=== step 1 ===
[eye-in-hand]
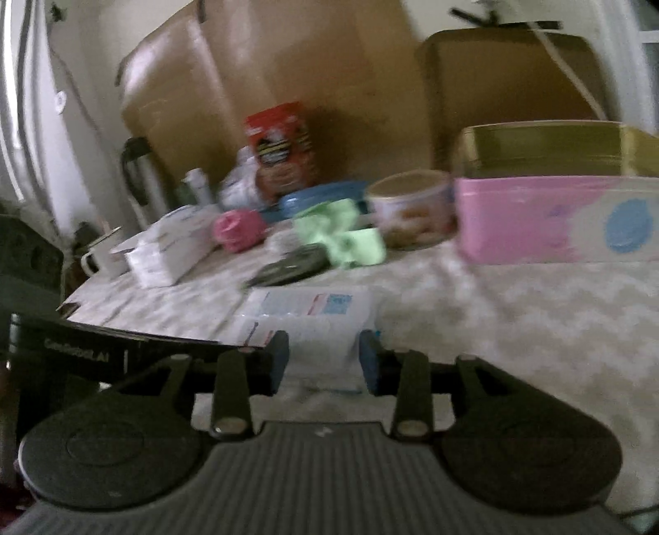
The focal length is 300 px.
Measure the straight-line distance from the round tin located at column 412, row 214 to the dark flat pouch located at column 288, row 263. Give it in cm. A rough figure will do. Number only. 13
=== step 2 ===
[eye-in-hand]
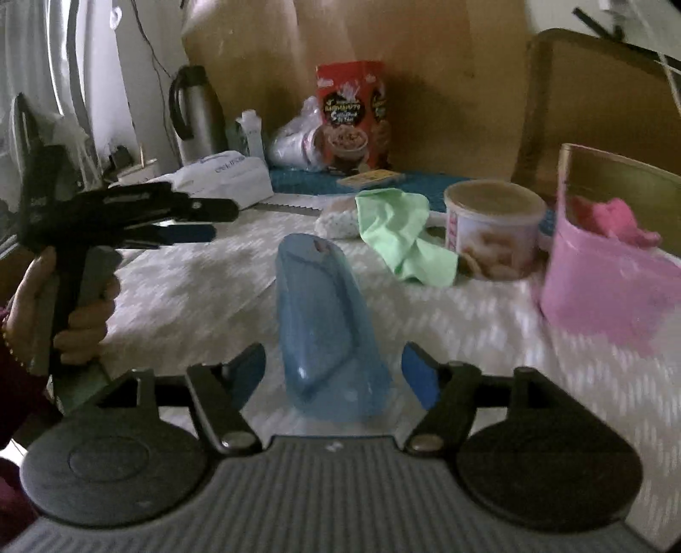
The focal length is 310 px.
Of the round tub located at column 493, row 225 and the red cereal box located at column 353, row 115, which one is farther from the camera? red cereal box
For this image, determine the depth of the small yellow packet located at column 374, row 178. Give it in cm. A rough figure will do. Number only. 42
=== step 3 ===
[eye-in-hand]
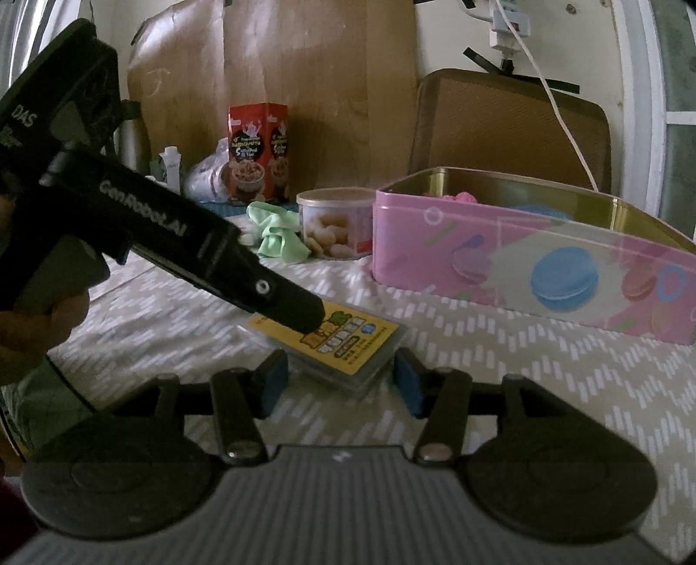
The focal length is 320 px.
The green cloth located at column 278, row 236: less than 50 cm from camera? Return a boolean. True
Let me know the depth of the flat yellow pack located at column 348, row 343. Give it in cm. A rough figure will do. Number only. 16
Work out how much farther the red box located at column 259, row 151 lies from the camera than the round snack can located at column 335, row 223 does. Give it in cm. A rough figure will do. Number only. 23
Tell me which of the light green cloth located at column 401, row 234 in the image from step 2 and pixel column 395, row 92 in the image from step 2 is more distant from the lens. pixel column 395, row 92 in the image from step 2
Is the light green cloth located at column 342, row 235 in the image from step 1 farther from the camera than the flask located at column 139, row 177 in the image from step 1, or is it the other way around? flask
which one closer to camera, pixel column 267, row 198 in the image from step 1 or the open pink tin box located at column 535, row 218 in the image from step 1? open pink tin box located at column 535, row 218 in the image from step 1
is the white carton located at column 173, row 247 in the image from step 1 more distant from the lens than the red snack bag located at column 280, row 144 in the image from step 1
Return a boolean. False
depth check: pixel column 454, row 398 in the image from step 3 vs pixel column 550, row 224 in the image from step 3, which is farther pixel column 550, row 224 in the image from step 3
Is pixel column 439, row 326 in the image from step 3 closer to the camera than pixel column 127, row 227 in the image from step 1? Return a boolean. True
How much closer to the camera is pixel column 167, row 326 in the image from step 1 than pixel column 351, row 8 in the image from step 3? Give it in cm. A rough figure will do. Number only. 15
